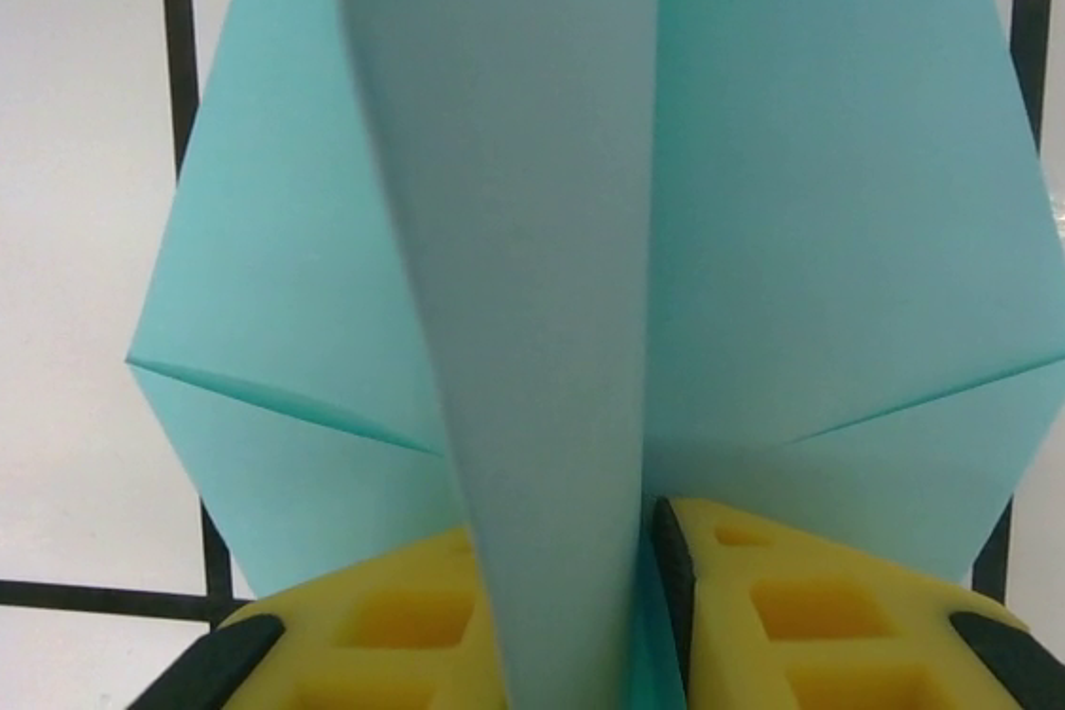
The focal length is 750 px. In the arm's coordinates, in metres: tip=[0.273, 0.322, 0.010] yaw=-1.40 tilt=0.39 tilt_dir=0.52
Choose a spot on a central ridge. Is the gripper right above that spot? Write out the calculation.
Central ridge: at (540, 180)
Going straight down, the gripper lands at: (611, 539)
Error right in the picture: about 0.001 m
Error up in the picture: about 0.045 m
Picture right, in the arm's axes = (cos(yaw), sin(yaw)) = (cos(-1.40), sin(-1.40)) = (0.170, -0.985)
Picture up, in the arm's axes = (-sin(yaw), cos(yaw)) = (0.985, 0.170)
Move = error right * picture right + error up * picture up = 0.001 * (0.170, -0.985) + 0.045 * (0.985, 0.170) = (0.044, 0.007) m
Goal = tip + move = (0.273, 0.322) + (0.044, 0.007) = (0.317, 0.329) m
Length of the move = sqrt(0.044^2 + 0.007^2) = 0.045 m
Lined up (within 0.02 m)? 0.045 >= 0.02, so no
